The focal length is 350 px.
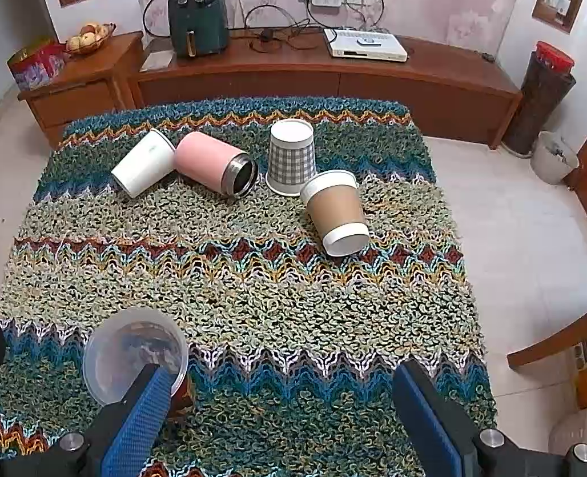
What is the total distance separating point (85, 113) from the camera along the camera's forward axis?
1221 millimetres

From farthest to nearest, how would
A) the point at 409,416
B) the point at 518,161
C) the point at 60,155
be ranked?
the point at 518,161
the point at 60,155
the point at 409,416

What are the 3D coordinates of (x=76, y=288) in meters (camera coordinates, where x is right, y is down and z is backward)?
(-0.276, 0.058, -0.386)

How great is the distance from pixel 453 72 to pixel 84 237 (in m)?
1.503

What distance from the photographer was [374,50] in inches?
49.41

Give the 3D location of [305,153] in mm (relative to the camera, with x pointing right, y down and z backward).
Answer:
(15, -104, -424)

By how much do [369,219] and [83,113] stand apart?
4.386ft

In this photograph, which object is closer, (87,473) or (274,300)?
(87,473)

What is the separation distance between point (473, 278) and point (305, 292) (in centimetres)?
101.2

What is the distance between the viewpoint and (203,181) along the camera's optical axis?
44.5 centimetres

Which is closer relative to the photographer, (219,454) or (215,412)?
(219,454)

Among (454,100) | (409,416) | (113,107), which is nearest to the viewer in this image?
(409,416)

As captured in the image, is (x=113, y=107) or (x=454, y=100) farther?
(x=454, y=100)

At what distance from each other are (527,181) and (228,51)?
4.954 ft

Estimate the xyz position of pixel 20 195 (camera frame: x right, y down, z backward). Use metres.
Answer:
(-1.329, -0.249, -1.346)

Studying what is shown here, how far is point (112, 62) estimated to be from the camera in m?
1.103

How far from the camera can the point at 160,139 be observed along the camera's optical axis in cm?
43.9

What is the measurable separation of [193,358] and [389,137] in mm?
438

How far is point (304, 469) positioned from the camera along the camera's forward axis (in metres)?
0.285

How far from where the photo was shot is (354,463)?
0.288 meters

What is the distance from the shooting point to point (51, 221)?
444 mm

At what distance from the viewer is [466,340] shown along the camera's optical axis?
360 millimetres

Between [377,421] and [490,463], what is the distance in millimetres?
287
